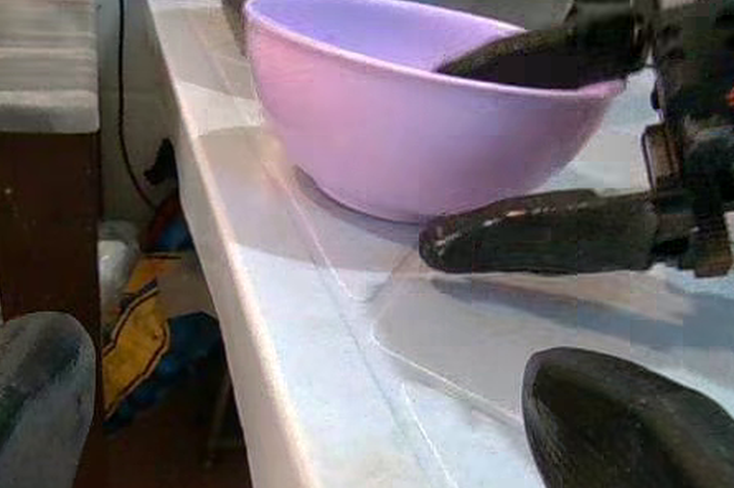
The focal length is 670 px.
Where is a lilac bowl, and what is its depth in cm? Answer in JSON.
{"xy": [404, 142], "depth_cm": 21.3}
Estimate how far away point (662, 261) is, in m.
0.199
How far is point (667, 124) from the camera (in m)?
0.195
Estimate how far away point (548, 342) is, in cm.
20.2
